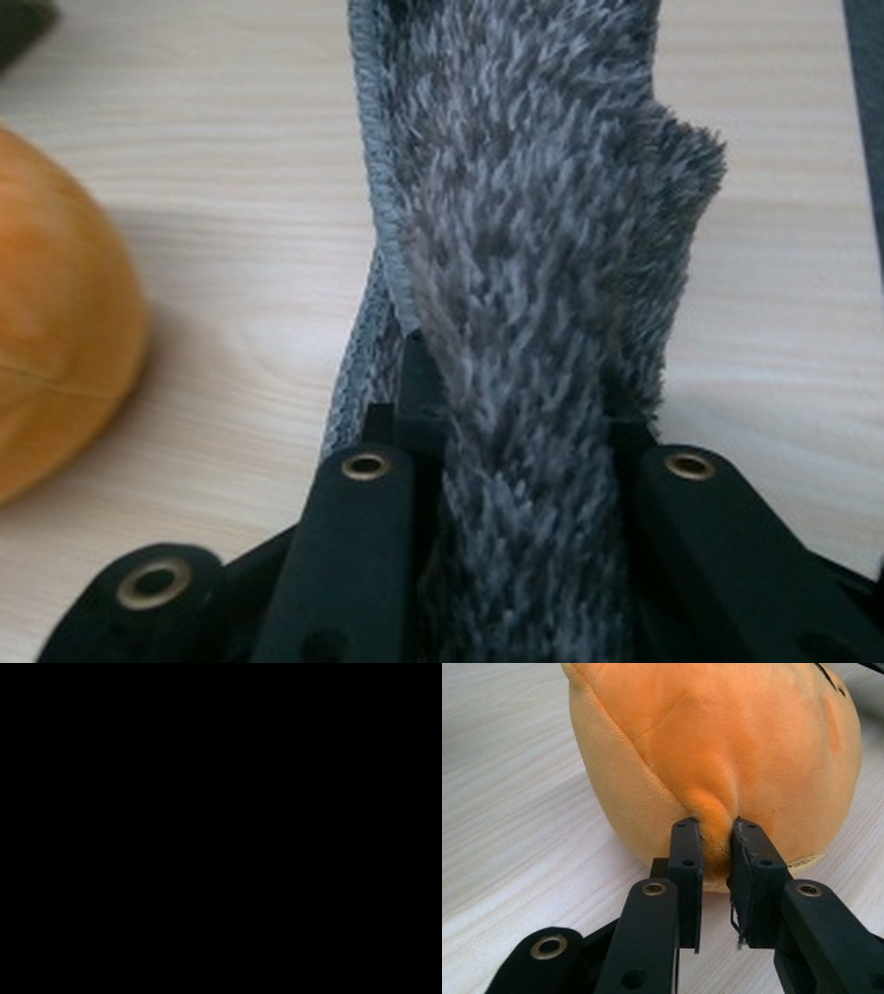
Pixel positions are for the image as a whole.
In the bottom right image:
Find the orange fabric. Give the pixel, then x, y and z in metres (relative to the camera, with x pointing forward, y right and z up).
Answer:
(713,767), at (0.093, 0.016, 0.019)

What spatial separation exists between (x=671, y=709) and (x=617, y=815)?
0.044 m

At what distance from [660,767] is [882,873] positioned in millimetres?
163

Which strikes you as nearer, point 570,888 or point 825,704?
point 825,704

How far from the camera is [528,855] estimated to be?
0.605 ft

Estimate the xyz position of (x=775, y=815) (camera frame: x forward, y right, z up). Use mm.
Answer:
(102, 39, 5)

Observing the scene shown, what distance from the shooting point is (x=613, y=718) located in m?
0.102

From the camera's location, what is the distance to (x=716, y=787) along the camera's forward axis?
94 millimetres

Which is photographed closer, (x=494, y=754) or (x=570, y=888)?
(x=570, y=888)

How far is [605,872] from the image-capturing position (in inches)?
6.97

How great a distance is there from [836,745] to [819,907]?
9.1 centimetres

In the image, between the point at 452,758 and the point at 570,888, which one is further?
the point at 452,758

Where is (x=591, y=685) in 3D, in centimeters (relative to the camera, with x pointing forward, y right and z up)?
(9.8, -2.3, 4.6)

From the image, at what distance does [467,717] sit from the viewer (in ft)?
0.862

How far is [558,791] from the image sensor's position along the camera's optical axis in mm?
213

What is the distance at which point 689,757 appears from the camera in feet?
0.306

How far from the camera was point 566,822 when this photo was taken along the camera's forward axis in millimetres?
198

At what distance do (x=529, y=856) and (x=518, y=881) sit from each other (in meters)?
0.016
